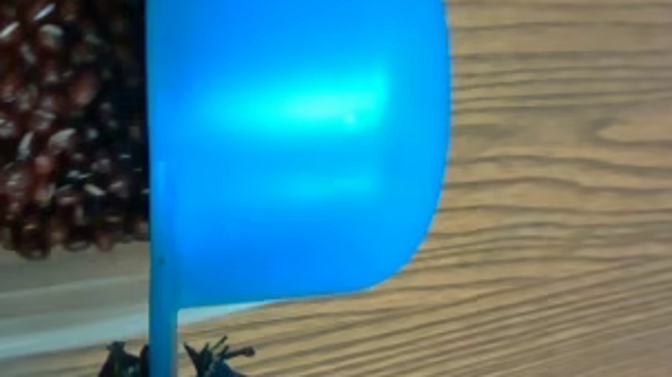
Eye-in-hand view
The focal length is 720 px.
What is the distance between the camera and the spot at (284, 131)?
The distance between the lens and the spot at (284, 131) is 10.7 centimeters.

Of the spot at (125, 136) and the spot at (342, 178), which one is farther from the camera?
Checking the spot at (342, 178) against the spot at (125, 136), the farther from the camera turns out to be the spot at (125, 136).

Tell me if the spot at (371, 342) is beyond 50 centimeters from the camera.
No

